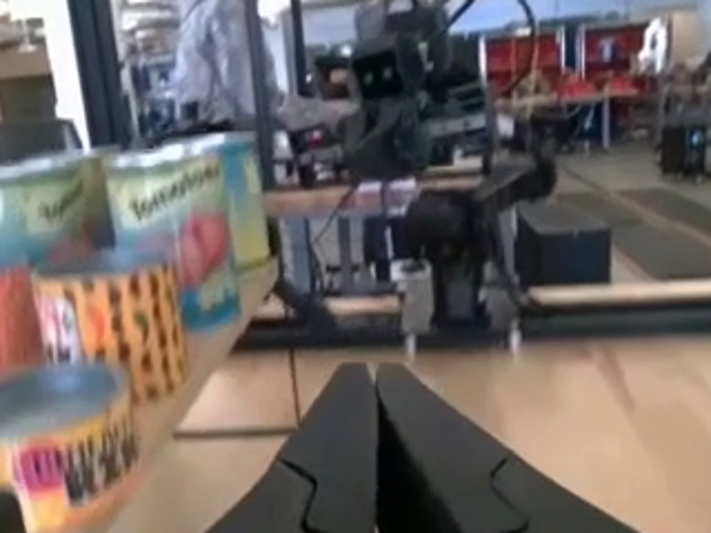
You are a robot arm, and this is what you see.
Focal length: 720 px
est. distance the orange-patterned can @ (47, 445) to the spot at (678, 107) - 6.029 m
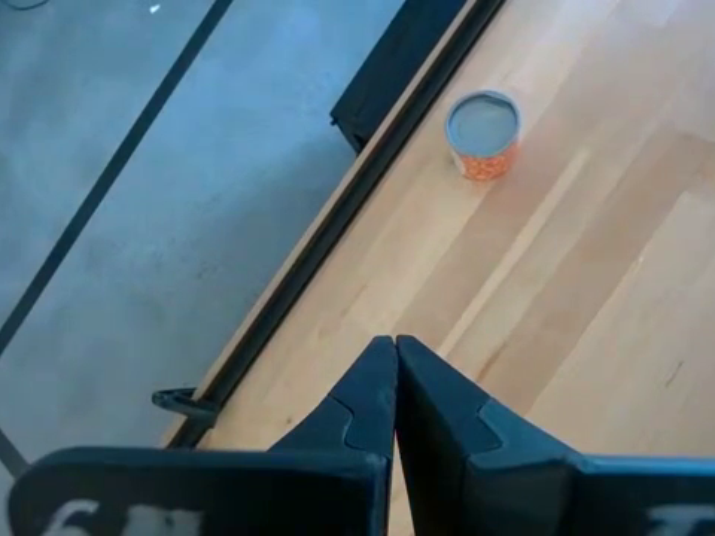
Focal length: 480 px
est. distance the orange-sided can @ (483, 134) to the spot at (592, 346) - 0.208 m
